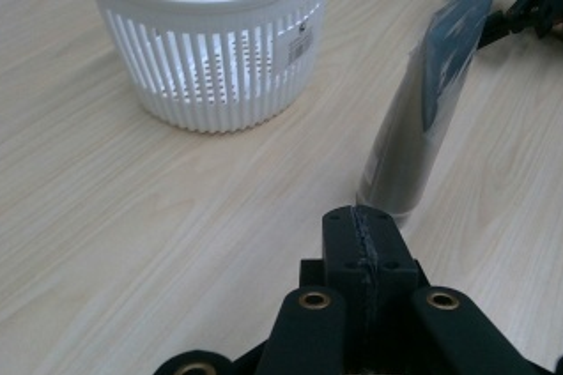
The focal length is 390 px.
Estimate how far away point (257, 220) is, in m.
0.24
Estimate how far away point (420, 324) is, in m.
0.07
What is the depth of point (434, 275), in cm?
23.5
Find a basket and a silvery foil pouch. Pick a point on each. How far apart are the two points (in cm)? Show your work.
Basket: at (216, 55), depth ≈ 22.1 cm
Silvery foil pouch: at (420, 110), depth ≈ 17.2 cm
Offset across the image ≈ 11.4 cm
Depth offset = 22.1 - 17.2 = 4.9 cm
Distance = √(offset across the image² + depth offset²) = √(11.4² + 4.9²) = 12.4 cm
